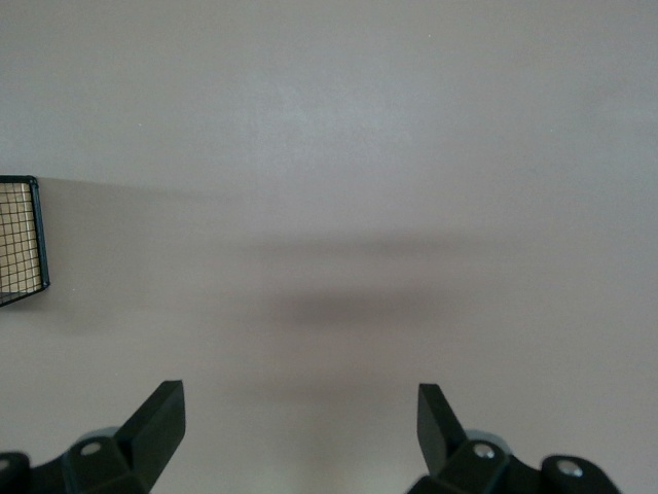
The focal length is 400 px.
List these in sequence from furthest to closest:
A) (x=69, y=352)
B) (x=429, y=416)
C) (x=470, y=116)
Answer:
(x=69, y=352), (x=470, y=116), (x=429, y=416)

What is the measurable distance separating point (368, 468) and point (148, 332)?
39.1 cm

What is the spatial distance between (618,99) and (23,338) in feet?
2.904

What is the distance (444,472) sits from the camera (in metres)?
0.098

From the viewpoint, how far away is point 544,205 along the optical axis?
0.534 metres

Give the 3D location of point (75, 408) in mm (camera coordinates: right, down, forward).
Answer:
(-388, 241, 597)

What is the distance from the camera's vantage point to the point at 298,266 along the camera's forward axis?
55.3cm

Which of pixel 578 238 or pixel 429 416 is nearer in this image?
pixel 429 416

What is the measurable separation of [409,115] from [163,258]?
0.385 m

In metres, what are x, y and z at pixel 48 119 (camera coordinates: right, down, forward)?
(-0.373, -0.170, 0.520)

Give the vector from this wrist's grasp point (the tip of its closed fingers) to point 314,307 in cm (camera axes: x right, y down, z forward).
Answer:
(-1.4, 2.3, 40.0)

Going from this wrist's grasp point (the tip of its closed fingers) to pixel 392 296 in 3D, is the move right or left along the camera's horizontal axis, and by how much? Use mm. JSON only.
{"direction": "right", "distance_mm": 96}

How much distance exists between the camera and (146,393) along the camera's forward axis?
1.940ft

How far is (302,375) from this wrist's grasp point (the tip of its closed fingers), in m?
0.439

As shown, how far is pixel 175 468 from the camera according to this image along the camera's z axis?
0.615 metres

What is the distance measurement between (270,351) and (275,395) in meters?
0.071

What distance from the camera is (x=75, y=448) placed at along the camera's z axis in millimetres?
107

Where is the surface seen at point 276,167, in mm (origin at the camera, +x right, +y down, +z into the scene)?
(-74, -108, 528)

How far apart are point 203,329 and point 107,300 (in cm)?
14.2

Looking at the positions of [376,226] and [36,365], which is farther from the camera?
[36,365]

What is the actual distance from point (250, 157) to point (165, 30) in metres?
0.189

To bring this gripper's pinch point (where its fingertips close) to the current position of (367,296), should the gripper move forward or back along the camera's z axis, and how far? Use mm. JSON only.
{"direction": "forward", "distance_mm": 396}

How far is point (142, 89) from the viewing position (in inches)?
20.14

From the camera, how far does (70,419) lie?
600mm

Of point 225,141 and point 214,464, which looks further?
point 214,464

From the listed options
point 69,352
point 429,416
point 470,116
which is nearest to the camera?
point 429,416

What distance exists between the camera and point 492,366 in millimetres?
578
